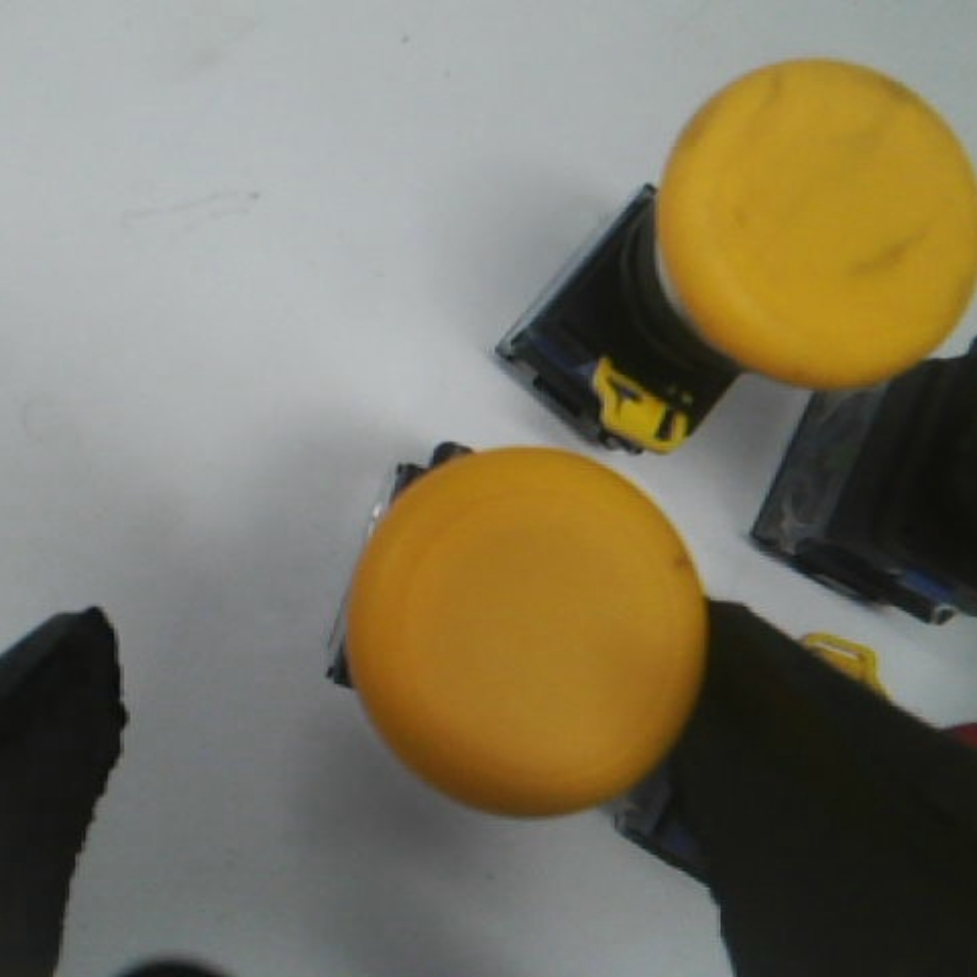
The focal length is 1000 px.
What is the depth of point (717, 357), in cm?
12.9
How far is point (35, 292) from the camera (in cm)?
17.6
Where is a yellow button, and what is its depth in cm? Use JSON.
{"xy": [528, 605], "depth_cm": 10.5}
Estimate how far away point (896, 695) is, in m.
0.190
